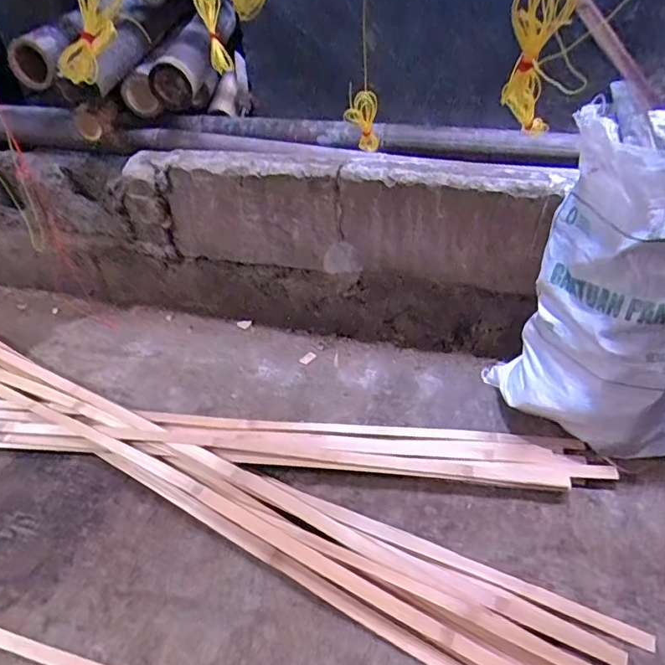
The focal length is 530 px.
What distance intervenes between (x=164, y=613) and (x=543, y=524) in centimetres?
53.5

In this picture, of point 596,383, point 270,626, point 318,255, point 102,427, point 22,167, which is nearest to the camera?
point 270,626

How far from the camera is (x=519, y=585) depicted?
2.206 ft

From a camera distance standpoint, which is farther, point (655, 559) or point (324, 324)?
point (324, 324)

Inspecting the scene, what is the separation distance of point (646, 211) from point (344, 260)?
50.0cm

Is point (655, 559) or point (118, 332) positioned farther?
point (118, 332)

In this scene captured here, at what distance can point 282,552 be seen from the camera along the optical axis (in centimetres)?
70.6

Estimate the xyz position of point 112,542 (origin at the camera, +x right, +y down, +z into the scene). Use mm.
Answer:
(-318, 304, 751)

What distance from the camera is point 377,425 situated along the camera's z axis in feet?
2.961

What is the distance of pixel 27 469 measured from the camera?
853mm

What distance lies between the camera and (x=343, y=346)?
108.1 centimetres

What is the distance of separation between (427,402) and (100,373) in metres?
0.636

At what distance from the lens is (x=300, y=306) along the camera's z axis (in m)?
1.069

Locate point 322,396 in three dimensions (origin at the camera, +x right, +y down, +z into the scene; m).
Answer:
(-0.019, 0.118, 0.962)

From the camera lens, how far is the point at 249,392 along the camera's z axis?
0.986 metres

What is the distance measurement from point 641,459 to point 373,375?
1.523 feet

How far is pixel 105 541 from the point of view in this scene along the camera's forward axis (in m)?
0.752

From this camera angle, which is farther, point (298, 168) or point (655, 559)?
point (298, 168)

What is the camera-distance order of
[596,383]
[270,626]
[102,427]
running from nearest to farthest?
1. [270,626]
2. [596,383]
3. [102,427]

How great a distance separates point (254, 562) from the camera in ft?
2.326

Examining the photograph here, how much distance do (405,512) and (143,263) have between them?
0.737 meters

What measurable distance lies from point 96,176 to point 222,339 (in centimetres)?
42.6

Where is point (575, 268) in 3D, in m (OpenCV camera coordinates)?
(0.335, -0.087, 0.734)
